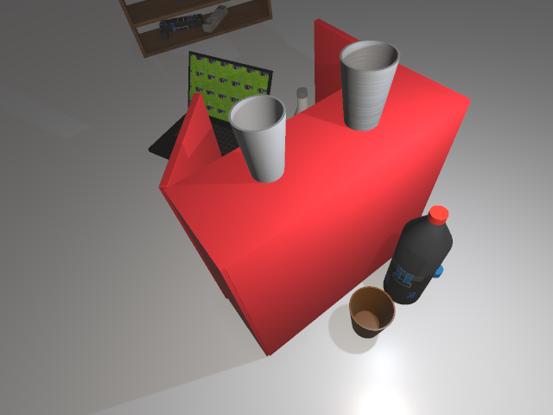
The distance between the lens and the bottle located at (418, 256) is 23.5 inches.
Of the cup located at (366, 84) and the surface at (136, 124), the lower depth value goes to the cup located at (366, 84).
From where the picture was taken, the surface at (400, 230) is about 29.0 inches away.
The depth at the surface at (267, 67) is 56.2 inches.
The distance of the bottle located at (418, 256) from the cup located at (366, 84) is about 13.0 inches.
As far as I can tell, the surface at (332, 195) is 17.2 inches from the camera.
The distance from the camera to the surface at (358, 267) is 28.3 inches.
